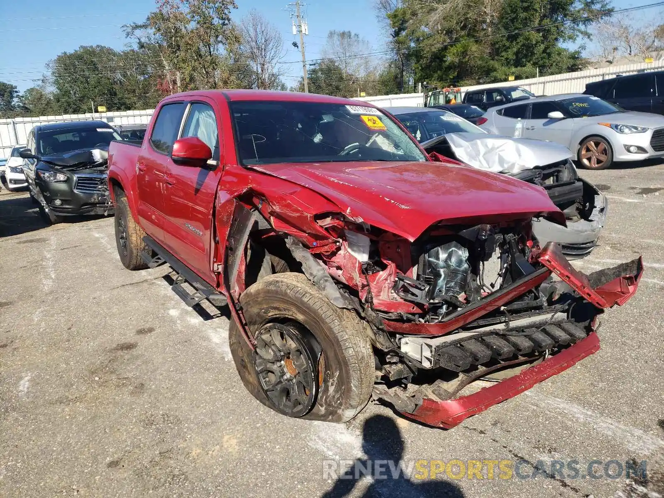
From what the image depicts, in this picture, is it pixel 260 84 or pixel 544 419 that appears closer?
pixel 544 419

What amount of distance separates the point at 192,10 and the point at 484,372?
78.8ft

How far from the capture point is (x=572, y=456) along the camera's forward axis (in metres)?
2.67

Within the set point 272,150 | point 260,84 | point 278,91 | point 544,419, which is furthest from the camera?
point 260,84

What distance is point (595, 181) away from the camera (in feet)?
32.6

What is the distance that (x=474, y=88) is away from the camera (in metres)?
29.8

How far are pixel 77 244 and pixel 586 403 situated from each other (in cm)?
743

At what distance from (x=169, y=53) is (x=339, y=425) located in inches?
973

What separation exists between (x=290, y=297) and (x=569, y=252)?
121 inches

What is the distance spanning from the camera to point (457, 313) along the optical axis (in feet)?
8.23

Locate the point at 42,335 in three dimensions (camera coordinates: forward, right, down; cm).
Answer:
(450, -256, 76)

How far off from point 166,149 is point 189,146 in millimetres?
1241

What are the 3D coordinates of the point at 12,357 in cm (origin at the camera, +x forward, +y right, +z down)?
(411, -259, 88)

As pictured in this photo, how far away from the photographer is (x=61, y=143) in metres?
10.1

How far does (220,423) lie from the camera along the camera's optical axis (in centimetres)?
306

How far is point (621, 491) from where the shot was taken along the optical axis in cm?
241

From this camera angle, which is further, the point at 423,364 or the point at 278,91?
the point at 278,91

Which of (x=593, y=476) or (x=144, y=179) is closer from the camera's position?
(x=593, y=476)

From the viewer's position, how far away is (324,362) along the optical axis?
8.69ft

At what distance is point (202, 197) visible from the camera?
11.6 ft

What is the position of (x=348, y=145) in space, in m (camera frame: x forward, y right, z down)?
(3.86, 0.13, -0.79)

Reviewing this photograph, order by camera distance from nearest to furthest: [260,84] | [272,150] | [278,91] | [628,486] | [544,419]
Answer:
[628,486], [544,419], [272,150], [278,91], [260,84]

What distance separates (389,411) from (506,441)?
2.28ft
